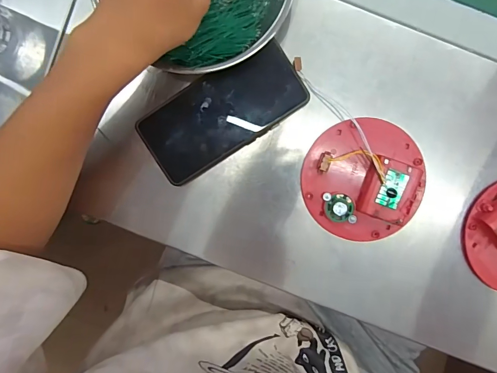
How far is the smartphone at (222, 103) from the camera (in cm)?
36.4
